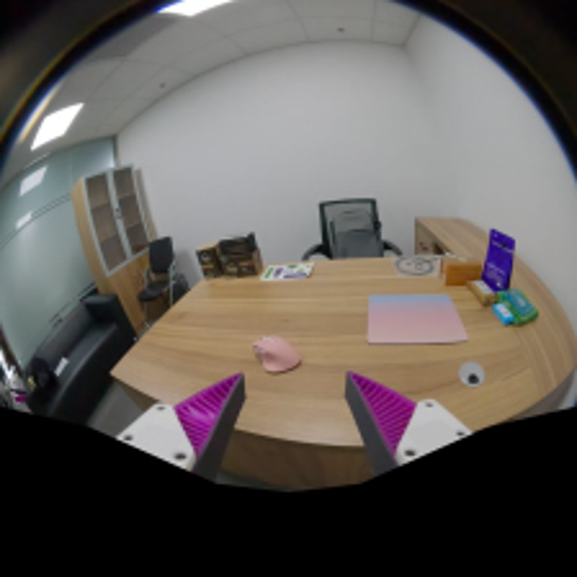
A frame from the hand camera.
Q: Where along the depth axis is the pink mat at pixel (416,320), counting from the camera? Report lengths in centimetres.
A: 49.6 cm from the camera.
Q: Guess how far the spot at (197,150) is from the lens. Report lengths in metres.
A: Depth: 1.845 m.
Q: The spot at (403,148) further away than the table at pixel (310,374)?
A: Yep
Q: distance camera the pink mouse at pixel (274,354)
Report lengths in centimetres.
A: Depth: 45.9 cm.
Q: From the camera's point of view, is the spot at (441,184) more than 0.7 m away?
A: Yep
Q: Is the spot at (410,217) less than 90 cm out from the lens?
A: Nope
